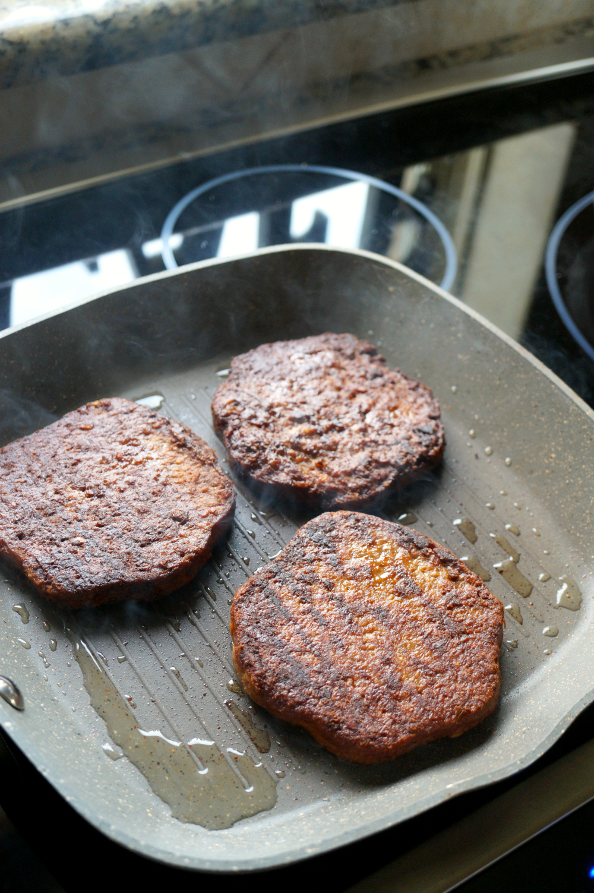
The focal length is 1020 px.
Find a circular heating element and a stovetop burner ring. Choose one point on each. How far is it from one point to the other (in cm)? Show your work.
Circular heating element: pixel (308, 218), depth ≈ 60.5 cm
Stovetop burner ring: pixel (313, 170), depth ≈ 62.5 cm
Offset across the image ≈ 3.4 cm
Depth offset = 62.5 − 60.5 = 2.0 cm
Straight-line distance = √(offset across the image² + depth offset²) = √(3.4² + 2.0²) = 3.9 cm
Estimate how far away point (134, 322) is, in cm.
52.8
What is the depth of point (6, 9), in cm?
54.1
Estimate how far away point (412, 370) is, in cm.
55.2
